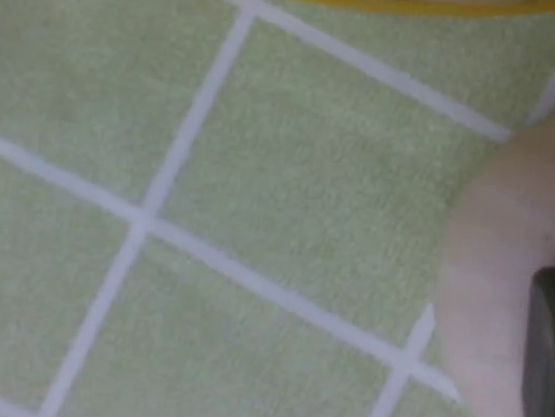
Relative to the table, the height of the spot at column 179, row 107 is 0 millimeters.
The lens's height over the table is 151 millimeters.
